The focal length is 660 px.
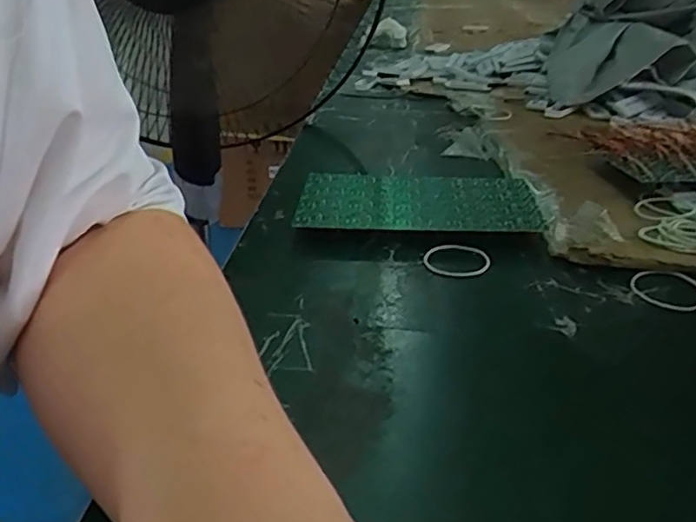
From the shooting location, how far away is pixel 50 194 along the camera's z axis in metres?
0.255

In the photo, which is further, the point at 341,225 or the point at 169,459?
the point at 341,225

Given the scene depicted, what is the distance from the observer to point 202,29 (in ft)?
2.619

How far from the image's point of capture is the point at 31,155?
0.780 ft

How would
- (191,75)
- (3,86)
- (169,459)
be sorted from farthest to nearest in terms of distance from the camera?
(191,75), (3,86), (169,459)

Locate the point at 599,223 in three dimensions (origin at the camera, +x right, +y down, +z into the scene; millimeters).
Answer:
(178, -27, 465)

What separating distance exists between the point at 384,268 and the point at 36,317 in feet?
0.746

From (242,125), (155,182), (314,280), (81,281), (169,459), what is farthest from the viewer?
(242,125)

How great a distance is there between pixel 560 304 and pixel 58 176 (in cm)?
28.7

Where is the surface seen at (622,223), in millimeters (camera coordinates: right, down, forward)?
(198, -27, 472)

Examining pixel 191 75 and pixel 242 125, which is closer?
pixel 191 75

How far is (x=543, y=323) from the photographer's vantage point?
0.373m

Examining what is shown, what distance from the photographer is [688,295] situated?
1.308 ft

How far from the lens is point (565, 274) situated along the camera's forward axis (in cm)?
42.2

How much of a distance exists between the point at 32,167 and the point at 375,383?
18.3 centimetres

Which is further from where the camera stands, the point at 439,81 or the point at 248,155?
the point at 248,155

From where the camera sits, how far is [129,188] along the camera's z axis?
0.311 metres

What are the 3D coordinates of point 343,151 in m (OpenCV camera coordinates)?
(-0.004, -0.108, 0.649)

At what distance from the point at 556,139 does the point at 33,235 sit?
21.17 inches

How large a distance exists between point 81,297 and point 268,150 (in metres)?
1.909

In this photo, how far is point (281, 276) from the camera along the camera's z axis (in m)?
0.431

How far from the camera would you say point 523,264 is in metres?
0.438

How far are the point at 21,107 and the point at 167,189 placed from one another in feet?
0.417
